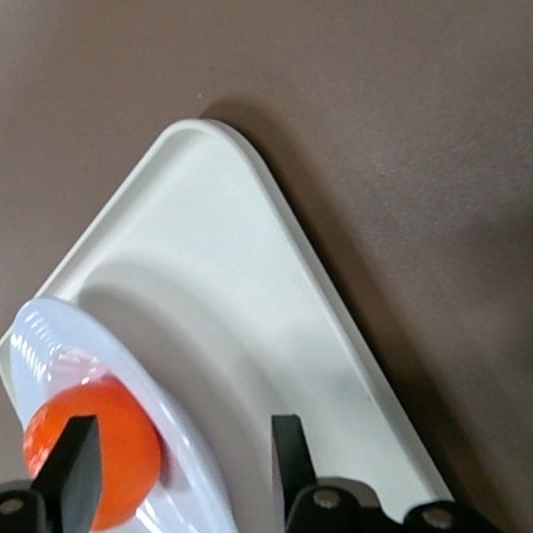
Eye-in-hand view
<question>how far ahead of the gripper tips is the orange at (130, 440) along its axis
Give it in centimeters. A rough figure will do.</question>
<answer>About 14 centimeters.</answer>
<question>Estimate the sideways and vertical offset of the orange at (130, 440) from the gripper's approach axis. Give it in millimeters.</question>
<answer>The sideways and vertical offset from the gripper's axis to the orange at (130, 440) is 35 millimeters to the left and 67 millimeters down.</answer>
